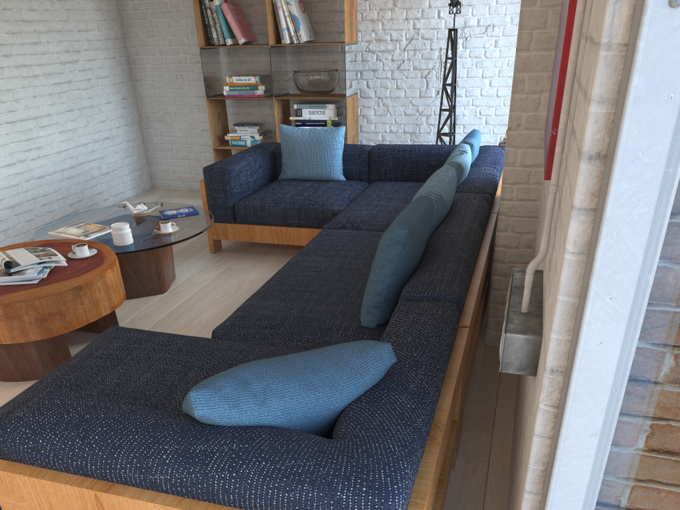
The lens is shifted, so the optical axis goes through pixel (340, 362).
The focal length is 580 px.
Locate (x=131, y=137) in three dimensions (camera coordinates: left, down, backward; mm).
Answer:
(2097, -2267, -5813)

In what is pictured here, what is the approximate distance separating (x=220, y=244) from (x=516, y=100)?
8.54ft

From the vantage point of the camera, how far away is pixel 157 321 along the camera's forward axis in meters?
3.35

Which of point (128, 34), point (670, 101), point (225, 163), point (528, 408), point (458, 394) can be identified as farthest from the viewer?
point (128, 34)

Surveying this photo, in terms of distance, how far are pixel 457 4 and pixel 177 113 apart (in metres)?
2.90

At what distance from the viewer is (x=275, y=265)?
13.4 feet

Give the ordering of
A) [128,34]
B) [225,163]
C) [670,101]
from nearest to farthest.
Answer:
[670,101]
[225,163]
[128,34]

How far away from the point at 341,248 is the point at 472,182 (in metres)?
0.89

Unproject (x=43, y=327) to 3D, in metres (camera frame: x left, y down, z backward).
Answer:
(1.35, -0.16, -2.63)

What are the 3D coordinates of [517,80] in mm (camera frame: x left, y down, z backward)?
(-729, -1157, -2374)

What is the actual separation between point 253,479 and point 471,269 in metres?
1.43

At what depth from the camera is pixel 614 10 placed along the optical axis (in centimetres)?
77

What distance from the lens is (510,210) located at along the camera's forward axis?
263 centimetres

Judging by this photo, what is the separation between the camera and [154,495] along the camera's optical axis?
1.32 meters

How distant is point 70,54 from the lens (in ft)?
16.2

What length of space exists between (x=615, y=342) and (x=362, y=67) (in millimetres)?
4900

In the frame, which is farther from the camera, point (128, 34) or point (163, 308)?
point (128, 34)

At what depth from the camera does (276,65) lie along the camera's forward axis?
16.4 feet

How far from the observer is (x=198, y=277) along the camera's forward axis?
3933 millimetres

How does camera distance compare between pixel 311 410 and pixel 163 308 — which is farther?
pixel 163 308

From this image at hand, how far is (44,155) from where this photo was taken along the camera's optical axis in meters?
4.80

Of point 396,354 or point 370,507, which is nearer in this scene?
point 370,507

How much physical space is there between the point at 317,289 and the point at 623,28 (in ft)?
6.14
